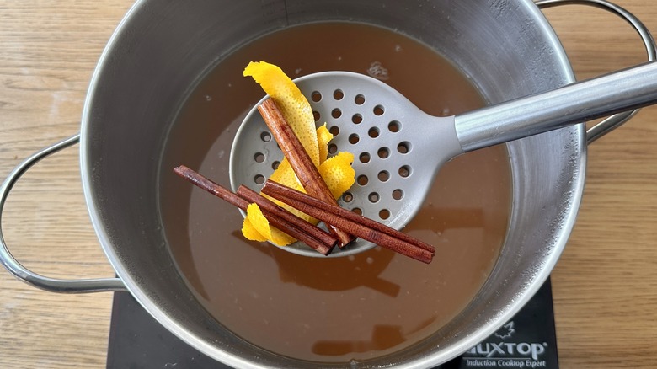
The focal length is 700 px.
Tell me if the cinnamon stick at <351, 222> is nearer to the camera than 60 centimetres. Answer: Yes
